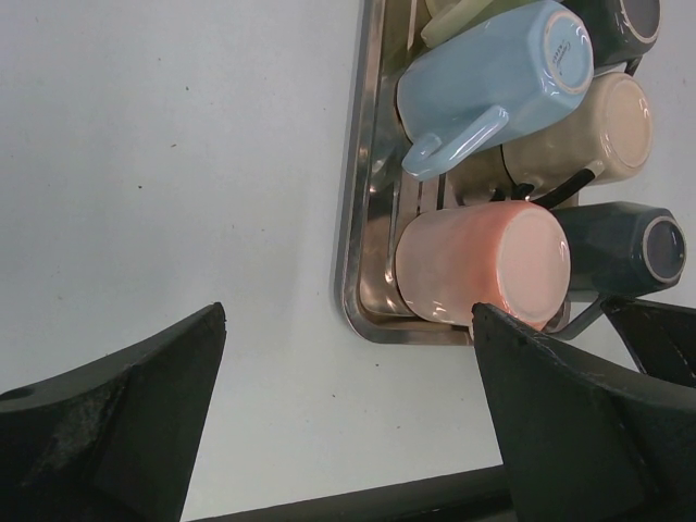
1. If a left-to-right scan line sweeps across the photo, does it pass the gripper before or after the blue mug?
before
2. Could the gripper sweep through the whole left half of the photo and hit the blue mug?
no
